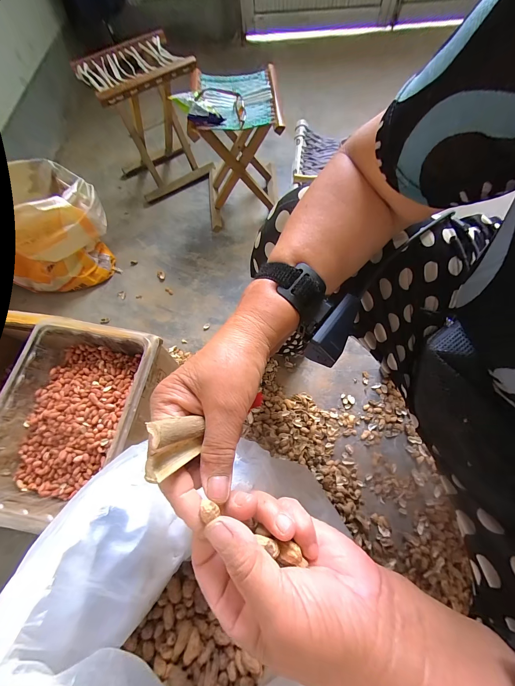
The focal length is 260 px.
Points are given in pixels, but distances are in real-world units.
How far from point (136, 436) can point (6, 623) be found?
1.512 feet

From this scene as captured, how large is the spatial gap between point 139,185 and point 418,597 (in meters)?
1.351

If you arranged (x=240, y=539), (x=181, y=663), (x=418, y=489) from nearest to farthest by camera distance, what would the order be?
(x=240, y=539) → (x=181, y=663) → (x=418, y=489)

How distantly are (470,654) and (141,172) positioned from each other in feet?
4.684

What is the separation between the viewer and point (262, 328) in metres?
0.202

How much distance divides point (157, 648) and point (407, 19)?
9.575ft

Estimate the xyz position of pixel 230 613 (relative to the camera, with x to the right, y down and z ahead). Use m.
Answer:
(-0.015, 0.154, 0.149)

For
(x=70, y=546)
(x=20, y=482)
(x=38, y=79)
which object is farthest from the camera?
(x=38, y=79)

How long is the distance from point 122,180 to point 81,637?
4.501 feet

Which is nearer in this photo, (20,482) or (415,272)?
(415,272)

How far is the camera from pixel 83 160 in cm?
120.8

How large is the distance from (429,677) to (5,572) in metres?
0.840

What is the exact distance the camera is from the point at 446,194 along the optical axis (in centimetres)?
20.6

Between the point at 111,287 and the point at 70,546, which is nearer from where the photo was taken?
the point at 70,546

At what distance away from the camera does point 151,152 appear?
3.837ft

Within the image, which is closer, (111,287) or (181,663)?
(181,663)

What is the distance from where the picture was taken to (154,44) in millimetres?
869

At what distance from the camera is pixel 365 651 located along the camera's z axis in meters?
0.127

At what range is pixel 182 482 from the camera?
158mm

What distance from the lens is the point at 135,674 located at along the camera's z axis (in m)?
0.187

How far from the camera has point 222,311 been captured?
833 millimetres

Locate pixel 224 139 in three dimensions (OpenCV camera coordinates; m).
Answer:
(-0.113, -0.699, 0.900)

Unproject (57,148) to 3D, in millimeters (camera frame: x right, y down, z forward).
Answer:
(-909, -885, 1189)
